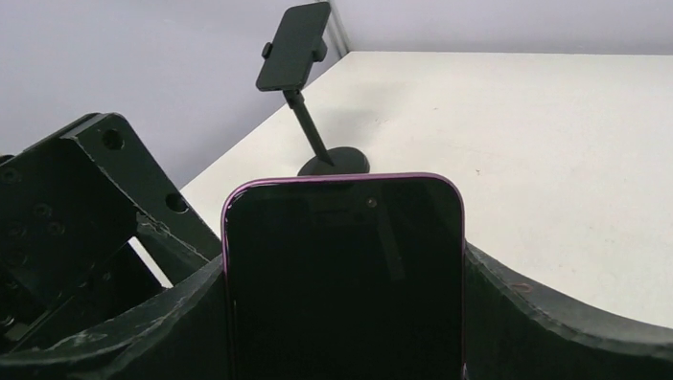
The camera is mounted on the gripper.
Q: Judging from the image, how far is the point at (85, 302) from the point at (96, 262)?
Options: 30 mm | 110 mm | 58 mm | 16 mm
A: 16 mm
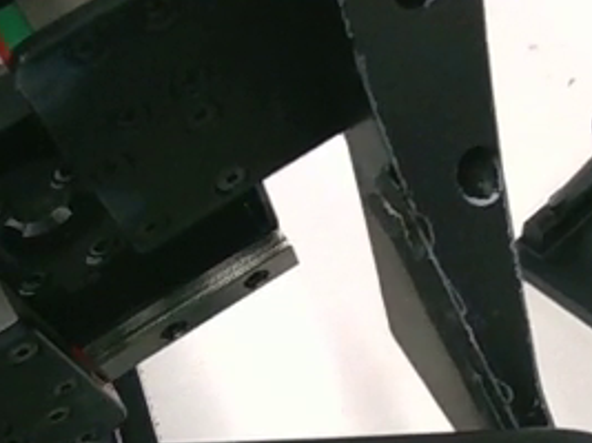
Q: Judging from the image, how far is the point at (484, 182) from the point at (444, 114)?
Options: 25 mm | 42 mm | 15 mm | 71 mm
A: 15 mm
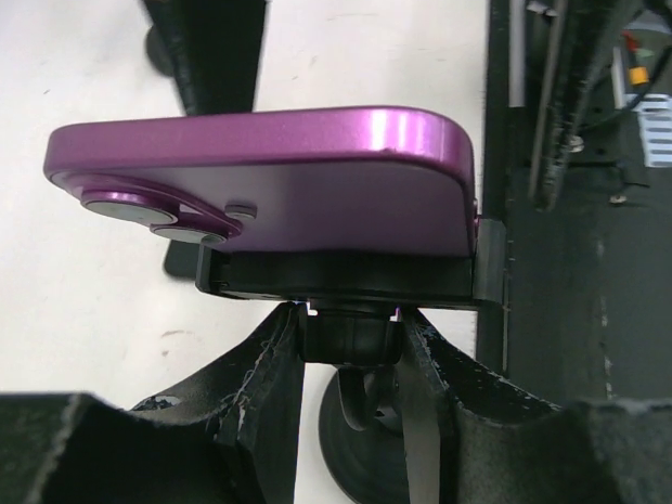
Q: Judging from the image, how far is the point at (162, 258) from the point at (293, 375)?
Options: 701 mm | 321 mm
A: 321 mm
